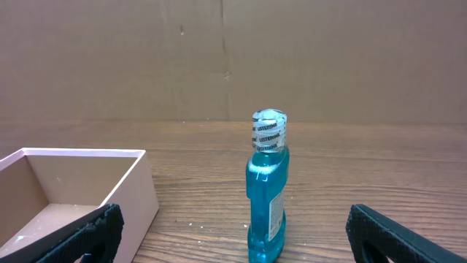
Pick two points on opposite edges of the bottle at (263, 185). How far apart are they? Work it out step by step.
Actual span ≈ 3.6 cm
Opposite edges: (246, 185), (284, 187)
Span in the image = sqrt((284 - 246)^2 + (187 - 185)^2) = 38 px
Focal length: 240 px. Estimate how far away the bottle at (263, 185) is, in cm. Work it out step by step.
Distance = focal length * actual span / span in the image = 240 * 3.6 / 38 = 22.7 cm
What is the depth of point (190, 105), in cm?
63.5
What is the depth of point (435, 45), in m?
0.493
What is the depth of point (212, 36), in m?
0.548
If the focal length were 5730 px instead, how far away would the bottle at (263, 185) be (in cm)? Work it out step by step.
Distance = focal length * actual span / span in the image = 5730 * 3.6 / 38 = 542.8 cm
